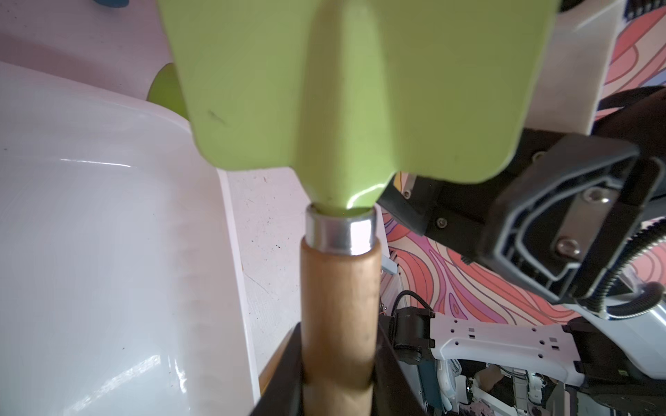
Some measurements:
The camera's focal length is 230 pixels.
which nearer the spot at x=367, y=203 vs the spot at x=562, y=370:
the spot at x=367, y=203
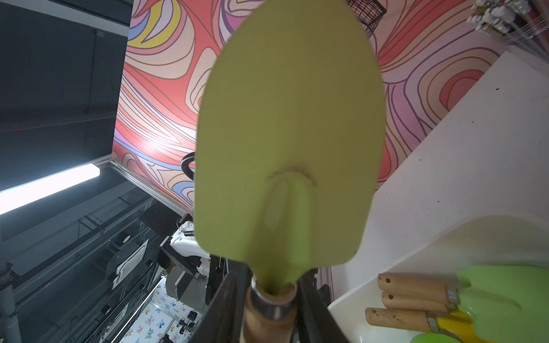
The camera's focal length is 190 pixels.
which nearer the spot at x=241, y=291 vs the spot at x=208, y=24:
the spot at x=241, y=291
